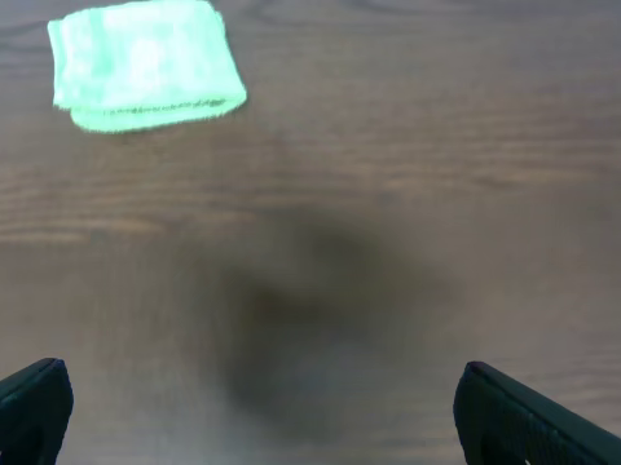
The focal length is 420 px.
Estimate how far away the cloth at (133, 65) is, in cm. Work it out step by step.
True size ≈ 14.9 cm
Endpoints: (55, 78), (230, 50)
Size in pixels = sqrt((230 - 55)^2 + (78 - 50)^2) = 177 px
Distance from the camera = focal length * true size / size in pixels = 420 * 14.9 / 177 = 35.4 cm
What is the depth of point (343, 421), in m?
0.248
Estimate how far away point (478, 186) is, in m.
0.322
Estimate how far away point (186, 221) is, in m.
0.320
